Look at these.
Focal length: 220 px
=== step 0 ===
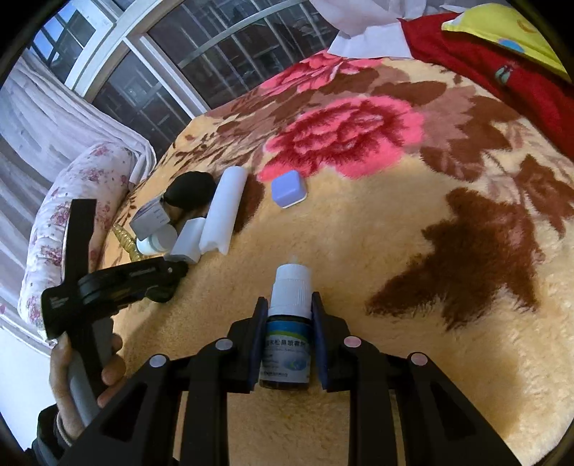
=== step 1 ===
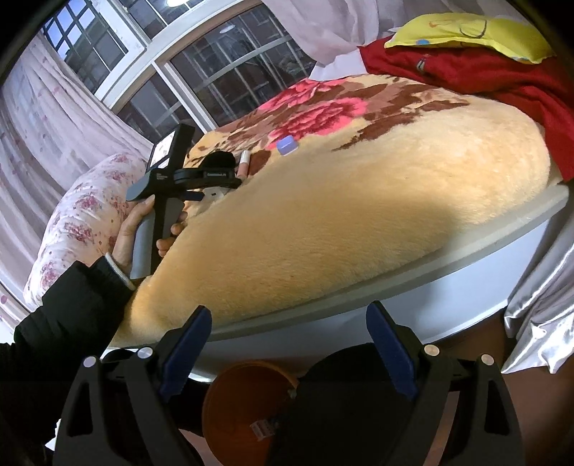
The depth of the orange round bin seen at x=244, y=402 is 427 millimetres.
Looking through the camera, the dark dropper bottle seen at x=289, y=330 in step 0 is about 97 millimetres away.
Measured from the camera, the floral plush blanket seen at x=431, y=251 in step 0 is 106 millimetres away.
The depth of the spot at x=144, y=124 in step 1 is 702 millimetres.
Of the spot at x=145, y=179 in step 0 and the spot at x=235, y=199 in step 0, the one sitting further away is the spot at x=145, y=179 in step 0.
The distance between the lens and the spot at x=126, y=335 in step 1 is 239 millimetres.
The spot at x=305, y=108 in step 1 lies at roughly 449 millimetres from the camera.
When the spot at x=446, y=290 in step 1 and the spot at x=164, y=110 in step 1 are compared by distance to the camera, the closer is the spot at x=446, y=290 in step 1.
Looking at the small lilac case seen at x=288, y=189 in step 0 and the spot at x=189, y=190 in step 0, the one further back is the spot at x=189, y=190 in step 0.
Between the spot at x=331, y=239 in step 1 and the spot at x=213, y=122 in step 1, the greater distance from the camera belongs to the spot at x=213, y=122 in step 1.
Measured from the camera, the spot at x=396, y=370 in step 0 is 66 millimetres away.
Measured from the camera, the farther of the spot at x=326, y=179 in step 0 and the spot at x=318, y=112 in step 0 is the spot at x=318, y=112 in step 0.
